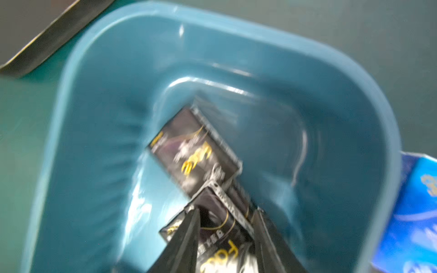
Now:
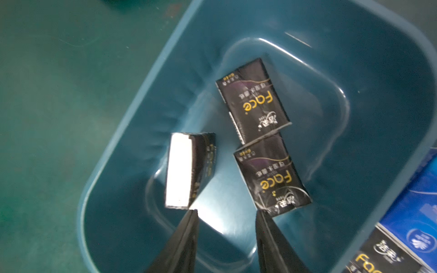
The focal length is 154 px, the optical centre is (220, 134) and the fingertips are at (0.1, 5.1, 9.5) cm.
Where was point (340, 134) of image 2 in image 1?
[304, 161]
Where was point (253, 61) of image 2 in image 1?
[180, 111]
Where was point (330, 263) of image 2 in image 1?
out of view
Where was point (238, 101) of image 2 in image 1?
[175, 166]
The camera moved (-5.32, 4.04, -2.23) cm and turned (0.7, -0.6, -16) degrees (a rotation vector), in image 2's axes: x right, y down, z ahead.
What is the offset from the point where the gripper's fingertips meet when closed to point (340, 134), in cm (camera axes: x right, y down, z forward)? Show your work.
In image 1: (304, 161)
Lens distortion: small
With the camera's turn undone = (304, 161) rotated by (-0.7, 0.6, 16) degrees = (295, 186)
Disparity in y = 186 - 134 = 52 px
Pixels from centre = 186 - 134 = 52 px
Depth = (focal length × move down - pixels from centre × move ahead) / disparity = (154 × 4.04 - 52 × (-2.23)) / 52 = (622.16 - (-115.96)) / 52 = 738.12 / 52 = 14.2 cm
Right of the camera = (x - centre x) × depth / focal length = (340 - 220) × 14.2 / 154 = 11.1 cm
Down from the camera = (y - centre y) × depth / focal length = (134 - 134) × 14.2 / 154 = 0.0 cm
Offset = (right, down, depth) - fingertips = (11.1, 0.0, 14.2) - (0.1, 5.1, 9.5) = (11.0, -5.1, 4.7) cm
Would the fingertips close on that exact spot? no
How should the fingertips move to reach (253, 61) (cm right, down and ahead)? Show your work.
In image 1: (180, 111)
Lens distortion: small
With the camera's turn undone = (180, 111) rotated by (-0.7, 0.6, 16) degrees = (189, 103)
Disparity in x = 189 - 253 = -64 px
Pixels from centre = 189 - 220 = -31 px
Depth = (focal length × move right - pixels from centre × move ahead) / disparity = (154 × (-5.32) - (-31) × (-2.23)) / (-64) = (-819.28 - 69.13) / (-64) = -888.41 / (-64) = 13.9 cm
Right of the camera ≈ 3.0 cm
Down from the camera ≈ -6.2 cm
Offset = (right, down, depth) - fingertips = (3.0, -6.2, 13.9) - (0.1, 5.1, 9.5) = (2.9, -11.3, 4.4) cm
Would the fingertips close on that exact spot? no
